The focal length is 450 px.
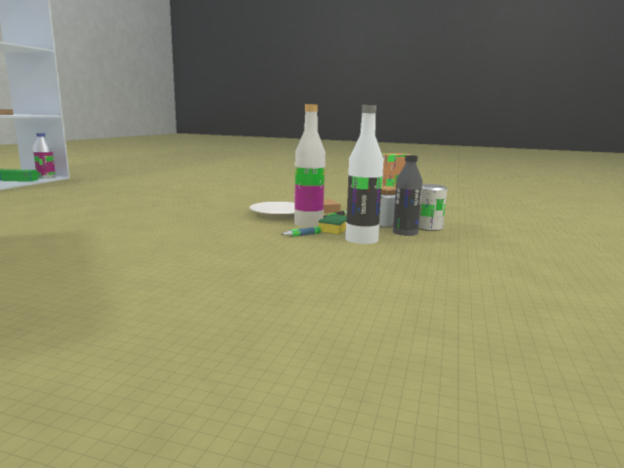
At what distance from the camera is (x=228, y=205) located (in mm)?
1394

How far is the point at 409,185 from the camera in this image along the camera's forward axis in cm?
106.6

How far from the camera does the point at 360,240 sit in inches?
40.20

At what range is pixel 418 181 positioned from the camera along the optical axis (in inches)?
42.04

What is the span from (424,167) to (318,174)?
5.057 ft

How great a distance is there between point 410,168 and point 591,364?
0.617 metres

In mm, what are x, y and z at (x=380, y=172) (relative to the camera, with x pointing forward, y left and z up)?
(995, -151, 136)

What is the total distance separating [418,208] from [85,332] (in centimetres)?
76.8

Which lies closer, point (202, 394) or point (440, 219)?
point (202, 394)

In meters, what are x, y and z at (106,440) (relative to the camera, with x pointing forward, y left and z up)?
(0.402, 0.182, -0.183)

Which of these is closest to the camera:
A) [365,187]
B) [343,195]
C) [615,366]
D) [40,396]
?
[40,396]

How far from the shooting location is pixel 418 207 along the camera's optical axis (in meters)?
1.089

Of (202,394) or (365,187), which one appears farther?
(365,187)

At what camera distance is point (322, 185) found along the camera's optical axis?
45.16 inches

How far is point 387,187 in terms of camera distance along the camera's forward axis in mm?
1170

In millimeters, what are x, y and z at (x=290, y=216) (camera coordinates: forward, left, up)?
(1234, 60, 46)

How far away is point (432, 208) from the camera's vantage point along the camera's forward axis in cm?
112.8

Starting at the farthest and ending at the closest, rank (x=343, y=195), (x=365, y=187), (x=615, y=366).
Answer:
(x=343, y=195), (x=365, y=187), (x=615, y=366)

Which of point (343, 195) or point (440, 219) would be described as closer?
point (440, 219)

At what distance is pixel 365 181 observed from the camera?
38.80 inches

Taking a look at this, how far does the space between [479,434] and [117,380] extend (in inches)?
14.65

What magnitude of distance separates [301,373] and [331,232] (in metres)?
0.612

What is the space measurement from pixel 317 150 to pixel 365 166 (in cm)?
18.0
